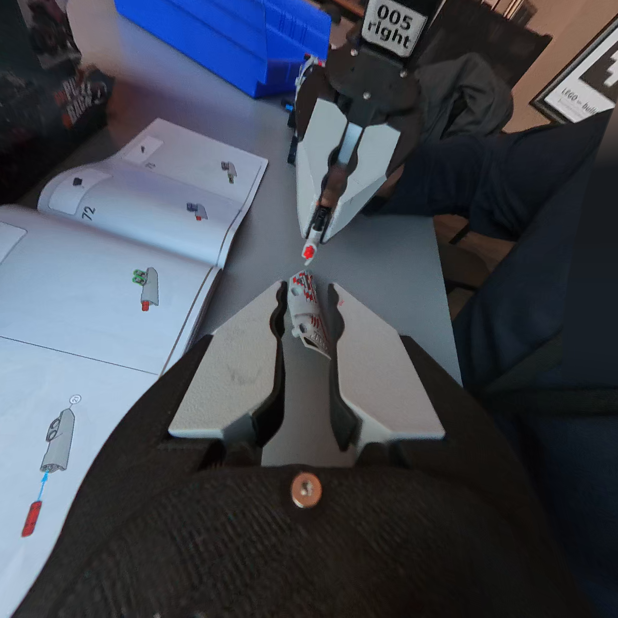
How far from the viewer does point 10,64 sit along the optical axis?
156mm

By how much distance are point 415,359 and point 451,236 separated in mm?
1851

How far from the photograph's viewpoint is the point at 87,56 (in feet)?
1.030

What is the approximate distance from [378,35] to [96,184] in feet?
0.761

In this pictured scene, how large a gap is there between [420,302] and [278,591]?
10.30 inches

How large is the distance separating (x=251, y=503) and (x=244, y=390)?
0.099 ft

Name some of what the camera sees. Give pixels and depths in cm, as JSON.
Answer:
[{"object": "grey tabletop", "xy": [384, 267], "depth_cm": 28.0}, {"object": "open instruction booklet", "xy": [110, 267], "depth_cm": 15.9}]

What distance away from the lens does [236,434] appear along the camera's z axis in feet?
0.212

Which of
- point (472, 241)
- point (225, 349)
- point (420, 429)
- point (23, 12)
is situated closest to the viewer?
point (420, 429)

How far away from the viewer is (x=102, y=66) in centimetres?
31.5

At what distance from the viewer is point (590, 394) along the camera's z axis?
7.15 inches

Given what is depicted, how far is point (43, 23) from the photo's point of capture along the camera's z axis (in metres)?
0.170

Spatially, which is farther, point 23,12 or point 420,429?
point 23,12

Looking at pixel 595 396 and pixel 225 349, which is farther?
pixel 595 396

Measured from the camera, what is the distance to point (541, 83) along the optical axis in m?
3.526

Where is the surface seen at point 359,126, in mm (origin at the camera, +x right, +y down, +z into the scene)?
(39, -141, 199)

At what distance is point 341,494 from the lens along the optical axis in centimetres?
4.9

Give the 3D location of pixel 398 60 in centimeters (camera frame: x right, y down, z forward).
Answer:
(6.8, -18.8, 19.7)
